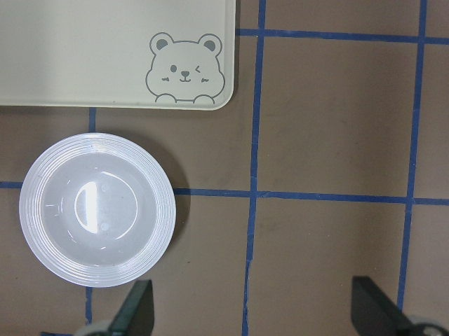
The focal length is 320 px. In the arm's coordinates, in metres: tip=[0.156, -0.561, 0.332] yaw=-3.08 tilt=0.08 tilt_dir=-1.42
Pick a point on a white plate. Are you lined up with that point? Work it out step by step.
White plate: pixel (99, 208)
Spot straight below the gripper: (236, 203)
Offset right in the image ≈ -0.208 m
Offset up in the image ≈ -0.003 m
Image right, in the arm's axes = (cos(yaw), sin(yaw)) = (cos(-3.08), sin(-3.08)) = (-0.998, -0.062)
Image up, in the arm's axes = (-sin(yaw), cos(yaw)) = (0.062, -0.998)
Move = offset right × image right + offset up × image up = -0.208 × (-0.998, -0.062) + (-0.003) × (0.062, -0.998) = (0.207, 0.016) m
Target = tip + move = (0.156, -0.561) + (0.207, 0.016) = (0.363, -0.545) m
Distance to move = √(0.207² + 0.016²) = 0.208 m
Lined up (within 0.02 m)? 0.208 ≥ 0.02, so no
